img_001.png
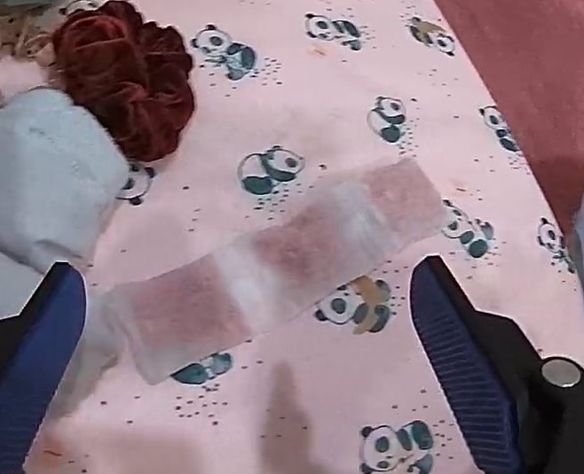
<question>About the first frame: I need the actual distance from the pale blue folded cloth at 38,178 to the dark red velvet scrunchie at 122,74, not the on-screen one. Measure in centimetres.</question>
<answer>Approx. 5.4 cm.</answer>
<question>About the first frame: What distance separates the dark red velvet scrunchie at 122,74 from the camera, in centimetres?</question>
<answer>Approx. 19.2 cm.</answer>
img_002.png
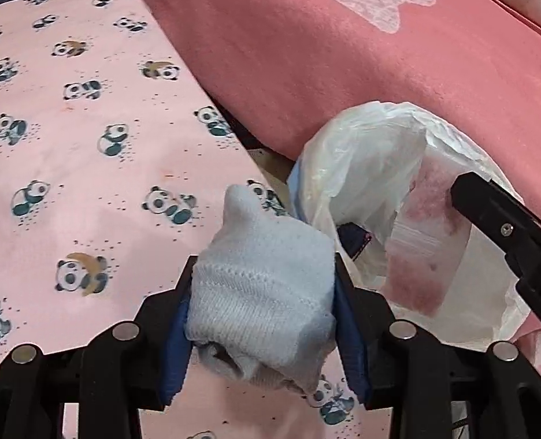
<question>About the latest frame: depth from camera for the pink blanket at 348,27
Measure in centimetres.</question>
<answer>Approx. 36.6 cm.</answer>
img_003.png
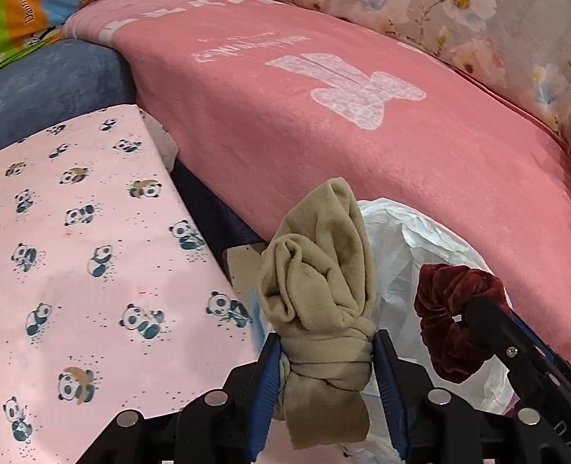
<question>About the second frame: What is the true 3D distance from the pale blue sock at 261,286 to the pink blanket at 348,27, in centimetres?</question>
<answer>Approx. 37.6 cm.</answer>
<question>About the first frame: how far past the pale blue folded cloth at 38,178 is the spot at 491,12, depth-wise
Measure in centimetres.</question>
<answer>Approx. 31.4 cm.</answer>
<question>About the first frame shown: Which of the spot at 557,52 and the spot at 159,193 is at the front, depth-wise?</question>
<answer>The spot at 159,193.</answer>
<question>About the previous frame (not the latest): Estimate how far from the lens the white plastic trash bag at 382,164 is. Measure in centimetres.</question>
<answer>Approx. 40.2 cm.</answer>
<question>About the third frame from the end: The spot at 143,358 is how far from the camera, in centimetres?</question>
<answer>Approx. 19.6 cm.</answer>
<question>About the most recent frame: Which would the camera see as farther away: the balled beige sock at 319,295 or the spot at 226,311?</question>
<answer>The spot at 226,311.</answer>
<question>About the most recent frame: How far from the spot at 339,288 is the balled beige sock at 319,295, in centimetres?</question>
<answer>Approx. 1.0 cm.</answer>
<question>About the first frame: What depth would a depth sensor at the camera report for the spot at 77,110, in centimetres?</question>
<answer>Approx. 18.1 cm.</answer>
